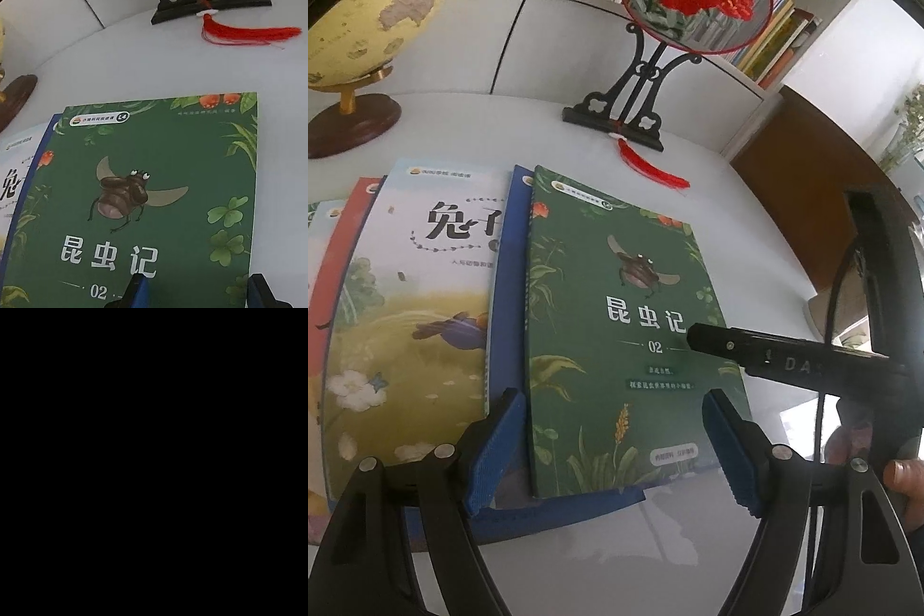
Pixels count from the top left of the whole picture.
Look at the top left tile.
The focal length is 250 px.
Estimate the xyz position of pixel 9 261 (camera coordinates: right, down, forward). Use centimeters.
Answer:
(-11.4, 7.2, 15.5)

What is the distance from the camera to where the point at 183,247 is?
0.121 metres

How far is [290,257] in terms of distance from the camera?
0.104m

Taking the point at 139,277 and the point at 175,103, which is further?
the point at 175,103

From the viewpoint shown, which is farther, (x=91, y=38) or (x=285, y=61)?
(x=91, y=38)

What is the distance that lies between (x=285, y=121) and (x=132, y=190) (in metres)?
0.110

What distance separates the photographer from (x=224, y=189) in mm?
132

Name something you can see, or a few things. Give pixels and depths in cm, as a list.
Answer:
- green insect book (150, 213): 13.9 cm
- red tassel (247, 33): 21.9 cm

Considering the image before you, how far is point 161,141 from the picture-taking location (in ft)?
0.544

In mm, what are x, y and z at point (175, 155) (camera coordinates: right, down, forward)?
(13, 1, 156)

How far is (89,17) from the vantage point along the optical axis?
15.00 inches

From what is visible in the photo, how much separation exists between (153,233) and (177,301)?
0.040 m

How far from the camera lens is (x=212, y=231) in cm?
12.0

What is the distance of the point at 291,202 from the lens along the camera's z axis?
12.0cm

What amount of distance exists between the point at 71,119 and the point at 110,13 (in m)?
0.264

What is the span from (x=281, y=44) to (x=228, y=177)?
0.156m

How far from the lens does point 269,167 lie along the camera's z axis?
0.451 feet

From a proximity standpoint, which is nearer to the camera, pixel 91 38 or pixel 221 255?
pixel 221 255
